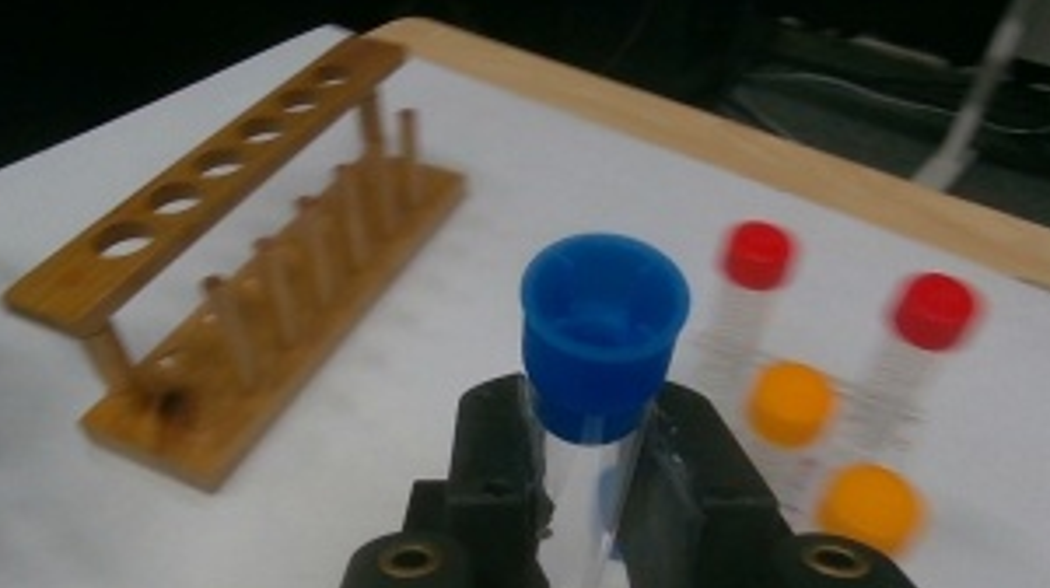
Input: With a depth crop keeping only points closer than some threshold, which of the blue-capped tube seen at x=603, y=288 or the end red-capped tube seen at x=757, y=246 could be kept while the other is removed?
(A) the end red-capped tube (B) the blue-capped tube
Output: B
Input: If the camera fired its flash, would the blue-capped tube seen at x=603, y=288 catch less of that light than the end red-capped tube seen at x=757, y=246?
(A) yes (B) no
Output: B
